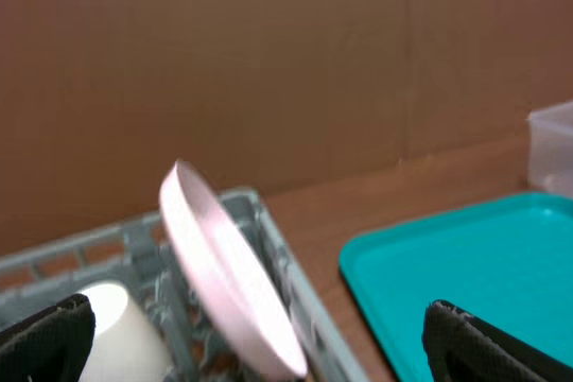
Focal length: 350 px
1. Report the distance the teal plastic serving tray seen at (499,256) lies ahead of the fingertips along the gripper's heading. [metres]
0.235 m
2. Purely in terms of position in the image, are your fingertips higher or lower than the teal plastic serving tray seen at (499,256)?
lower
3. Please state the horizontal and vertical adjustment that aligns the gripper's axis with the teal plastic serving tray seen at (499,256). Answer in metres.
0.261 m right, then 0.156 m down
